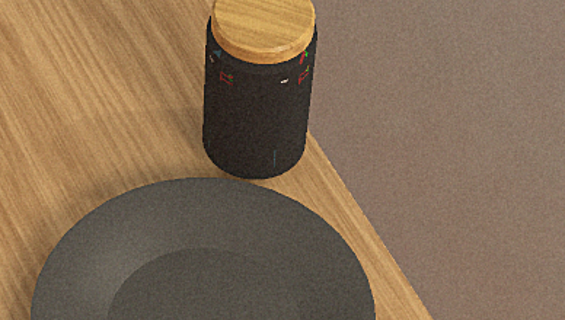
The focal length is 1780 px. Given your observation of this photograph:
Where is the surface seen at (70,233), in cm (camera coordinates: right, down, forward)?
(-13.8, 4.8, 116.6)

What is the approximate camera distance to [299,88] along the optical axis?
1.160 metres

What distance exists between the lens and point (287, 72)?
1.137m

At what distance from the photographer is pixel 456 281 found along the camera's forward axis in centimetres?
176.8

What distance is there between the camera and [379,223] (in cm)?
190.5

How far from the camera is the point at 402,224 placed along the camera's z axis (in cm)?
184.6

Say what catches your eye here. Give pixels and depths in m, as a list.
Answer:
- jar (258, 77): 1.135 m

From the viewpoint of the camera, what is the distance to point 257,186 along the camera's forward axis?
1.199 meters

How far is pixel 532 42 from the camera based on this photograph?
4.784 feet

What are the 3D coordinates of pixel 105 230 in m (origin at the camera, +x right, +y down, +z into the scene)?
(-0.116, 0.046, 1.175)

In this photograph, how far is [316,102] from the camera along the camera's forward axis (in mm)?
1954
